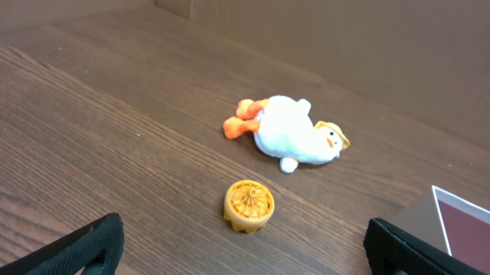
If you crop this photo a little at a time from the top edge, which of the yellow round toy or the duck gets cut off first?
the duck

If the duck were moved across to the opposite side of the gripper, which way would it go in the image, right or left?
left

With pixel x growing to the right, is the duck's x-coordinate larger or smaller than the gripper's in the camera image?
larger

